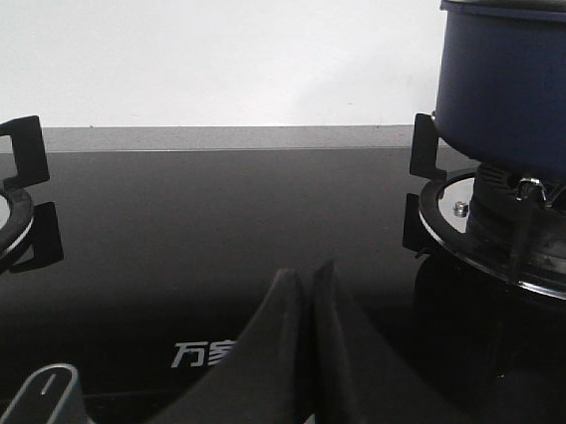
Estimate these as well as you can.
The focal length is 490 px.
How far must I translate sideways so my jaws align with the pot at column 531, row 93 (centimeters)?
right: 11.4
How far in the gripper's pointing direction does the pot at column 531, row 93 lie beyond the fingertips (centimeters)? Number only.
14.4
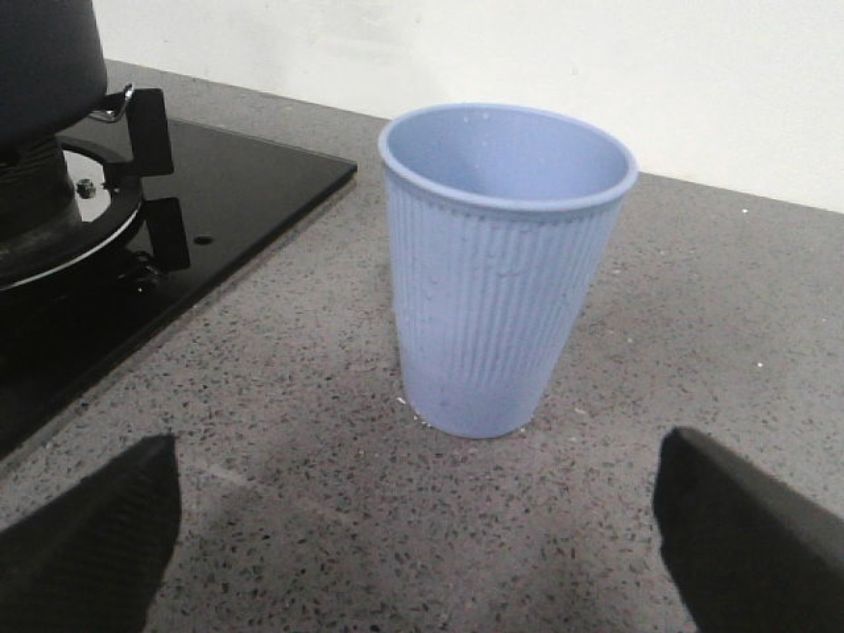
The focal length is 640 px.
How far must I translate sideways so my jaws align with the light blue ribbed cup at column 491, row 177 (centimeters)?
right: 2.5
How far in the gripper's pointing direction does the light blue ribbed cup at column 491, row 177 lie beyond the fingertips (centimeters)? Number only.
13.6
